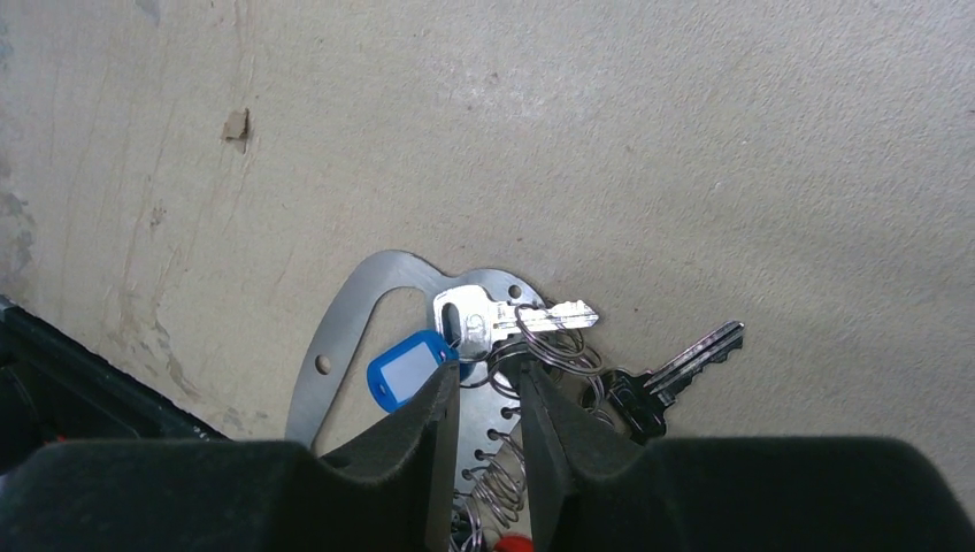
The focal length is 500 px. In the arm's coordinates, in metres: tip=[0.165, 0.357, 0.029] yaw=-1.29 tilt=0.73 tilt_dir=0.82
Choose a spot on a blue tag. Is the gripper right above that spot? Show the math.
Blue tag: pixel (405, 370)
Where the gripper would land: (506, 358)
Offset right in the picture ~ -0.040 m
Offset up in the picture ~ -0.011 m
Picture right, in the arm's axes = (cos(yaw), sin(yaw)) = (cos(-1.29), sin(-1.29)) = (0.277, -0.961)
Picture up, in the arm's axes = (-sin(yaw), cos(yaw)) = (0.961, 0.277)
Move = offset right * picture right + offset up * picture up = -0.040 * (0.277, -0.961) + (-0.011) * (0.961, 0.277) = (-0.022, 0.035) m
New position = tip + move = (0.165, 0.357) + (-0.022, 0.035) = (0.143, 0.392) m
Distance to move = sqrt((-0.022)**2 + 0.035**2) = 0.041 m
Lined up (within 0.02 m)? 0.041 >= 0.02, so no
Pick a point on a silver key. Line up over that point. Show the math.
Silver key: pixel (505, 320)
Where the gripper would land: (506, 358)
Offset right in the picture ~ -0.001 m
Offset up in the picture ~ 0.012 m
Picture right, in the arm's axes = (cos(yaw), sin(yaw)) = (cos(-1.29), sin(-1.29)) = (0.277, -0.961)
Picture up, in the arm's axes = (-sin(yaw), cos(yaw)) = (0.961, 0.277)
Move = offset right * picture right + offset up * picture up = -0.001 * (0.277, -0.961) + 0.012 * (0.961, 0.277) = (0.011, 0.004) m
New position = tip + move = (0.165, 0.357) + (0.011, 0.004) = (0.176, 0.361) m
Distance to move = sqrt(0.011**2 + 0.004**2) = 0.012 m
Lined up to begin with (within 0.02 m)? 0.012 < 0.02, so yes
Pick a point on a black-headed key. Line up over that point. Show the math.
Black-headed key: pixel (660, 380)
Where the gripper would land: (506, 358)
Offset right in the picture ~ 0.046 m
Offset up in the picture ~ -0.002 m
Picture right, in the arm's axes = (cos(yaw), sin(yaw)) = (cos(-1.29), sin(-1.29)) = (0.277, -0.961)
Picture up, in the arm's axes = (-sin(yaw), cos(yaw)) = (0.961, 0.277)
Move = offset right * picture right + offset up * picture up = 0.046 * (0.277, -0.961) + (-0.002) * (0.961, 0.277) = (0.011, -0.045) m
New position = tip + move = (0.165, 0.357) + (0.011, -0.045) = (0.176, 0.312) m
Distance to move = sqrt(0.011**2 + (-0.045)**2) = 0.046 m
Lined up to begin with (within 0.02 m)? 0.046 >= 0.02, so no
